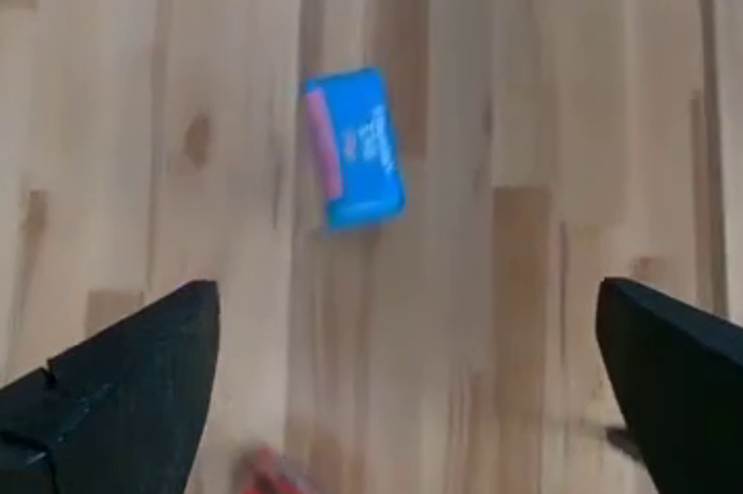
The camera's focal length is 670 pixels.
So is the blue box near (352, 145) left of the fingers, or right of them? Left
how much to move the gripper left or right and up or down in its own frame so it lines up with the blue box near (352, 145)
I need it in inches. 0.4 in left / 1.5 in down
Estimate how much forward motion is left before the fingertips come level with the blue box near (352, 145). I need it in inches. Approx. 8.4 in
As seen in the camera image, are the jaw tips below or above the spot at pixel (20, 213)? Below
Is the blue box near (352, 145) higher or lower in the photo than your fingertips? Higher
